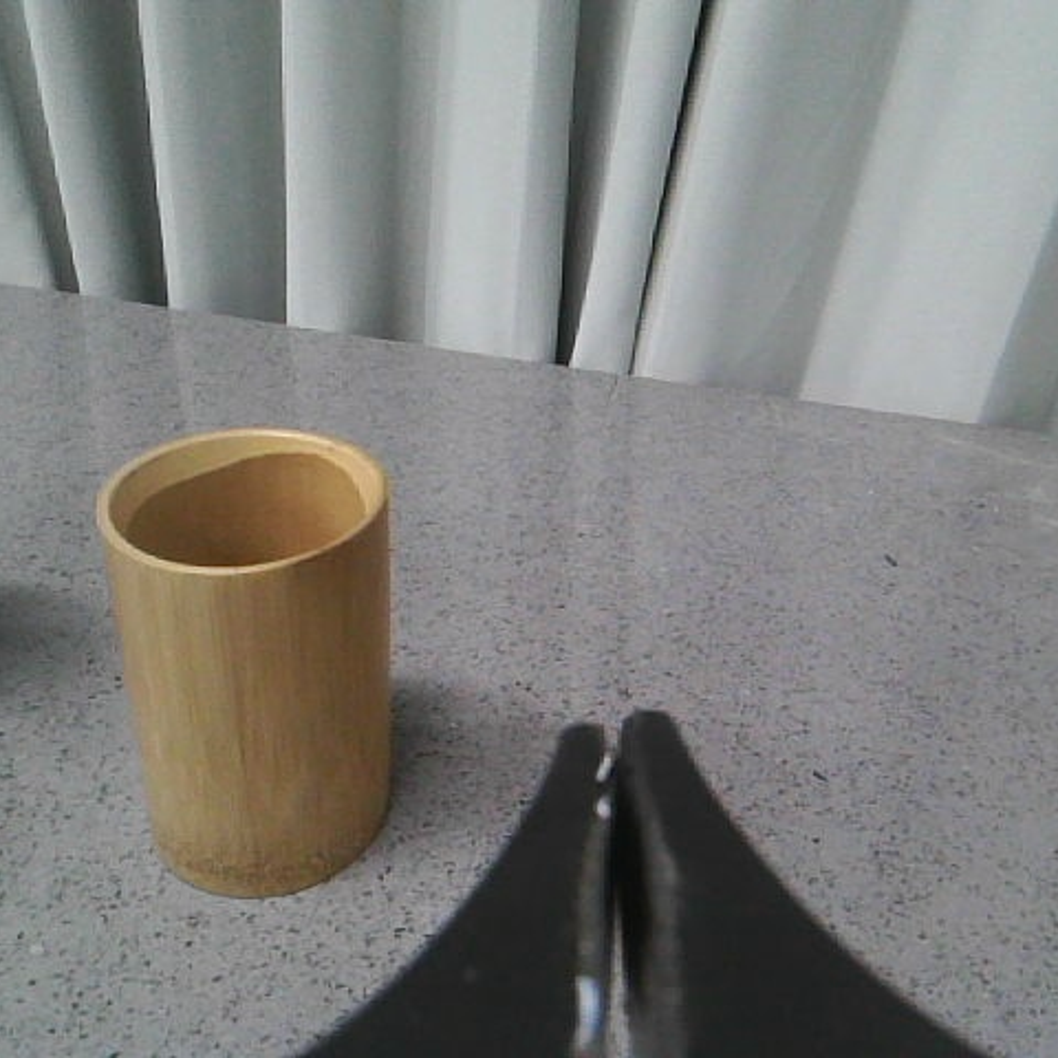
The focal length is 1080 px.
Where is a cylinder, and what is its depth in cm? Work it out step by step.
Pixel: (243, 534)
Endpoints: (240, 430), (251, 895)
Size in pixels = √((251 - 240)² + (895 - 430)²) = 465 px
Real size ≈ 14.7 cm
Depth = focal length × real size / size in pixels = 1080 × 14.7 / 465 = 34.1 cm
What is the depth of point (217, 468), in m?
0.348
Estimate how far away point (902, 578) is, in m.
0.551
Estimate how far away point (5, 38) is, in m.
0.694
